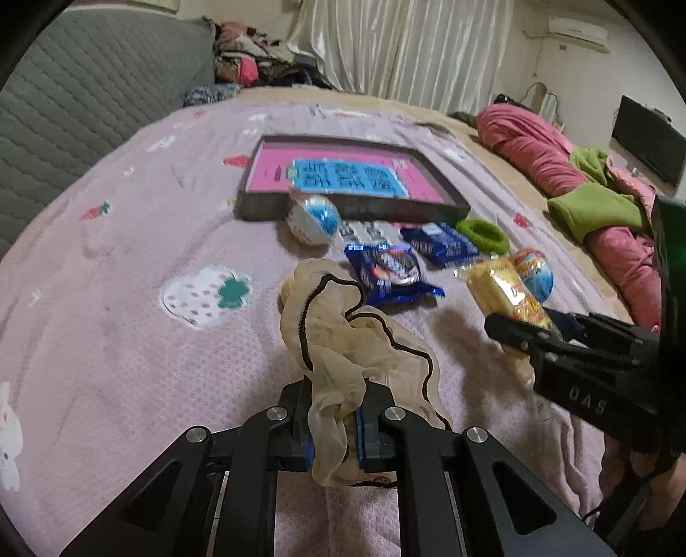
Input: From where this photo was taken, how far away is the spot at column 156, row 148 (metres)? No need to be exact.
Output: 0.41 m
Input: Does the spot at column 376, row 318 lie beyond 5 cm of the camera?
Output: Yes
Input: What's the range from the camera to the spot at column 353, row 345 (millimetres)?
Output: 97 mm
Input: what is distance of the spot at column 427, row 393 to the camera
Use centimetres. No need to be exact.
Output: 11 cm
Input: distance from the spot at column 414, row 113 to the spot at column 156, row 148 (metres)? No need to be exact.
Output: 1.20 m
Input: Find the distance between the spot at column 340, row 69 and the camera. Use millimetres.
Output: 1843 mm
